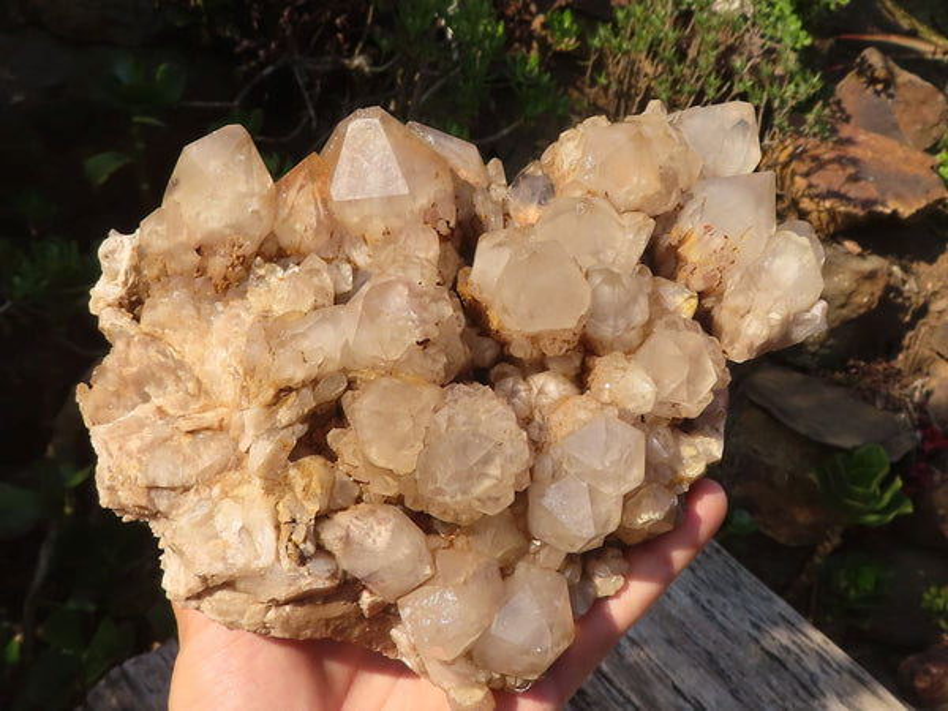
Q1. Is the stone at pixel (828,411) nearer the camera than the white quartz crystal at pixel (378,549), or is it the reverse?
A1. The white quartz crystal.

Q2. Estimate the camera's range to the clear quartz crystal at pixel (528,624). Report lengths in cm.
A2. 32.6 centimeters.

Q3. What's the range from the camera to the quartz cluster (cm)?
A3. 32.4 centimeters.

